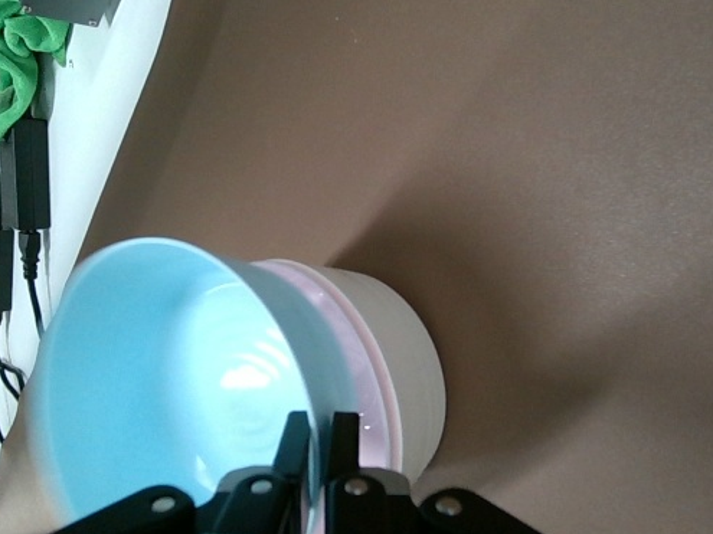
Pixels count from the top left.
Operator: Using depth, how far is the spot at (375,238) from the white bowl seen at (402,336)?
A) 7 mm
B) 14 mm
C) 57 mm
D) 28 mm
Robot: C
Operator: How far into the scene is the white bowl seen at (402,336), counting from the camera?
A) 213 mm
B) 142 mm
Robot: A
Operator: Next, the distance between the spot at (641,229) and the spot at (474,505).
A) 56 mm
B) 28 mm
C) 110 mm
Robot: C
